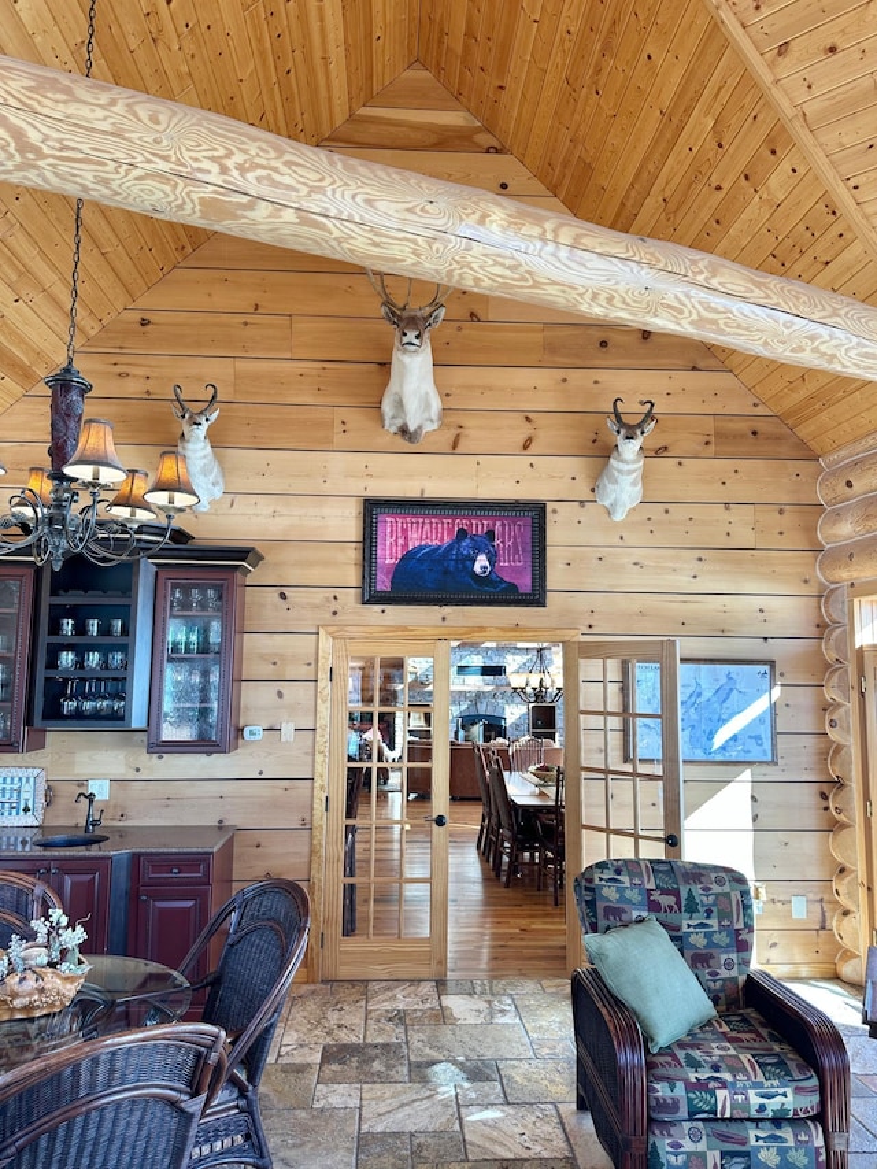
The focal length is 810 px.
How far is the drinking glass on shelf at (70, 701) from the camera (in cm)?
439.8
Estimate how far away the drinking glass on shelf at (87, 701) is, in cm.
441.0
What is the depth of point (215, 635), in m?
4.59
